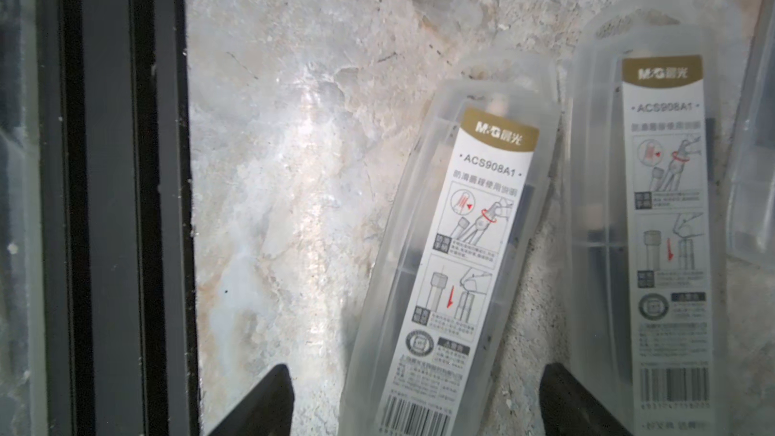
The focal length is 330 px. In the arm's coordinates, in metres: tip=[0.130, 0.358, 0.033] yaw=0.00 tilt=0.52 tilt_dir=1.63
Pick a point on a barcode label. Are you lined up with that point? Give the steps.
Barcode label: at (415, 421)
Spot straight below the gripper: (412, 365)
Error right in the picture ≈ 0.001 m
Error up in the picture ≈ -0.016 m
Picture right, in the arm's axes = (cos(yaw), sin(yaw)) = (cos(0.00), sin(0.00)) = (1.000, 0.000)
Picture up, in the arm's axes = (-sin(yaw), cos(yaw)) = (0.000, 1.000)
Move = error right × picture right + error up × picture up = 0.001 × (1.000, 0.000) + (-0.016) × (0.000, 1.000) = (0.001, -0.016) m
New position = tip + move = (0.130, 0.358) + (0.001, -0.016) = (0.131, 0.342) m
Length of the move = √(0.001² + (-0.016)²) = 0.016 m
Lined up (within 0.02 m)? 0.016 < 0.02, so yes
